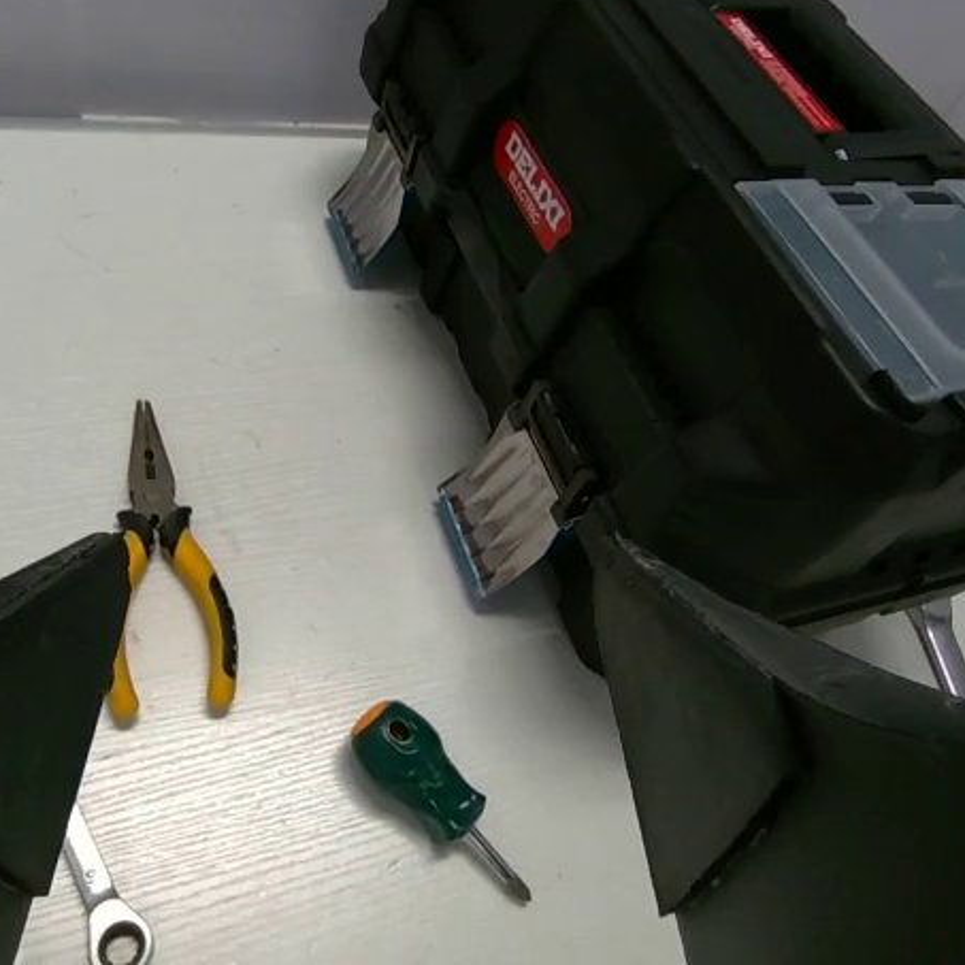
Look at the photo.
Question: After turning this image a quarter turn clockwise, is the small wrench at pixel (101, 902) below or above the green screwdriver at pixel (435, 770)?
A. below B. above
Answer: B. above

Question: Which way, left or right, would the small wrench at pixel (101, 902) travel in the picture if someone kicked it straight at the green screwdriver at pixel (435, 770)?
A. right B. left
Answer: A. right

